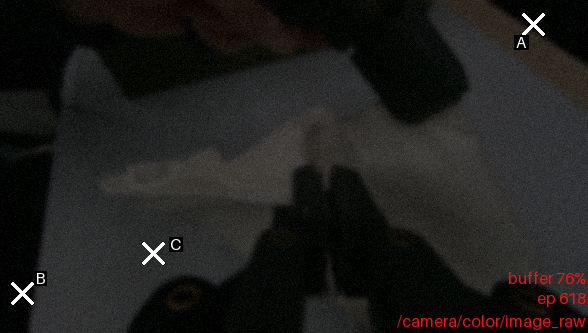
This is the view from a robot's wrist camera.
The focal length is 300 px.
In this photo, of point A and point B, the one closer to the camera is point B.
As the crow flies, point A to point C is 1.47 meters.
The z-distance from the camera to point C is 0.23 meters.
